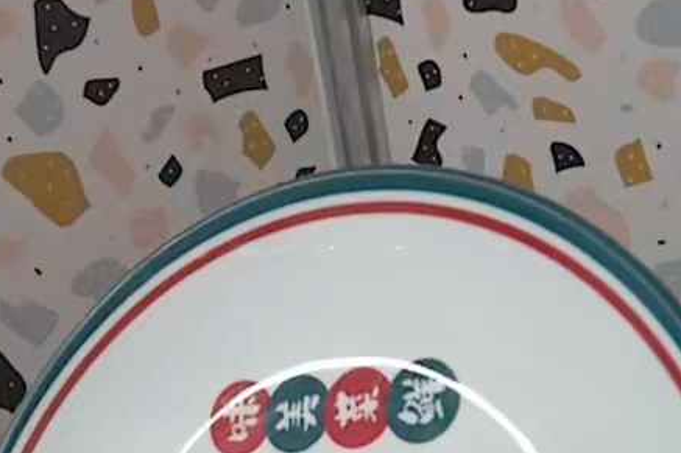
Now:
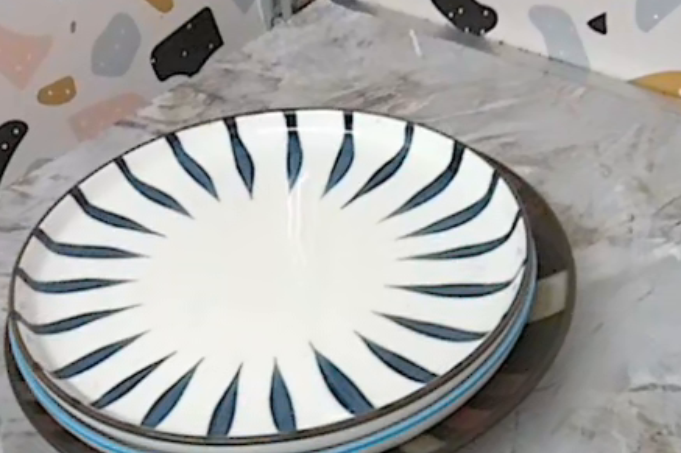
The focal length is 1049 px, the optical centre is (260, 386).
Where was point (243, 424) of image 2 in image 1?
out of view
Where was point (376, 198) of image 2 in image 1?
hidden
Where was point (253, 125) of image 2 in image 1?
hidden
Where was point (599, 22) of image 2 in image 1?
hidden
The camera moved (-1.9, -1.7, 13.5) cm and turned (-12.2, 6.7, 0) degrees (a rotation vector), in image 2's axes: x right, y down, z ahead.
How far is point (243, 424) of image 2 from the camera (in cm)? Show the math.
In image 1: out of view, so can't triangulate
Depth ≈ 35.7 cm
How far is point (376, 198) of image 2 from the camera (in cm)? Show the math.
In image 1: hidden, so can't triangulate
Depth ≈ 44.5 cm
